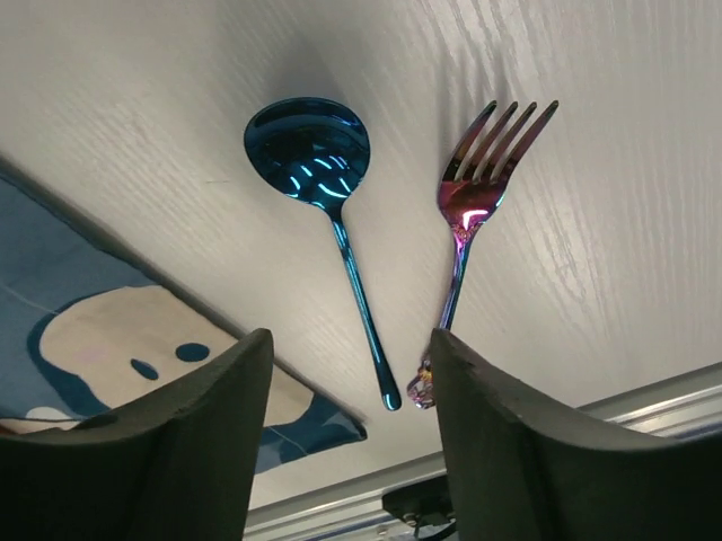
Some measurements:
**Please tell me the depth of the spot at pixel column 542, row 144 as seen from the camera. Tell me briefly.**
Along the camera's viewing axis, the spot at pixel column 542, row 144 is 16.2 cm out.

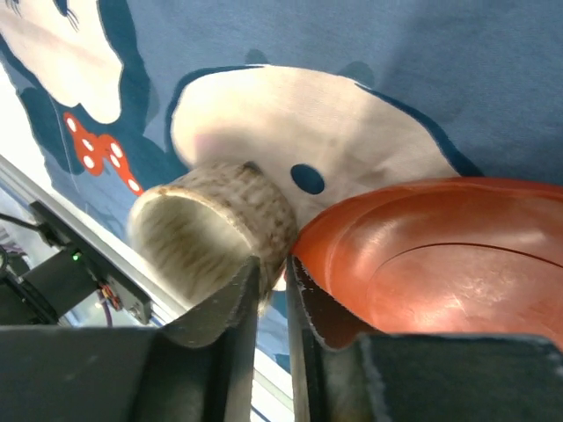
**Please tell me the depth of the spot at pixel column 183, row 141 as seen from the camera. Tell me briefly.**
Along the camera's viewing axis, the spot at pixel column 183, row 141 is 17.2 cm out.

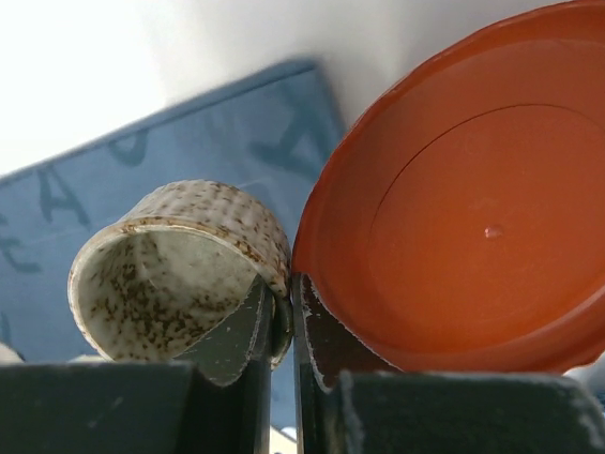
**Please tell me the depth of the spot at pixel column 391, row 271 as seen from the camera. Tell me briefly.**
Along the camera's viewing axis, the spot at pixel column 391, row 271 is 18.0 cm out.

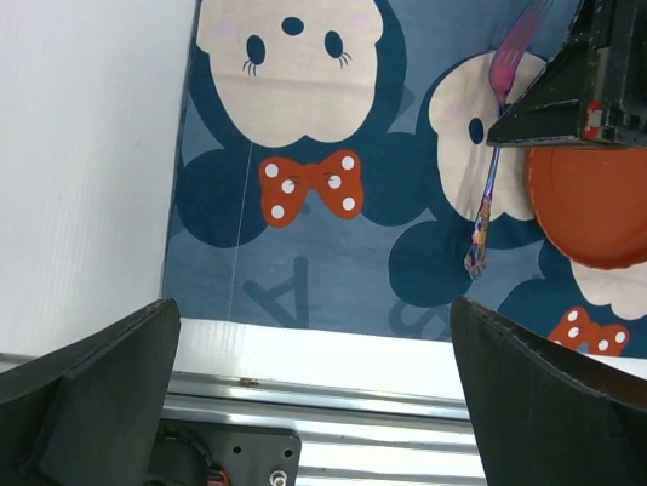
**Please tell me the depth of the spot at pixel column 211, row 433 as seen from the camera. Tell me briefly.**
Along the camera's viewing axis, the spot at pixel column 211, row 433 is 35.6 cm out.

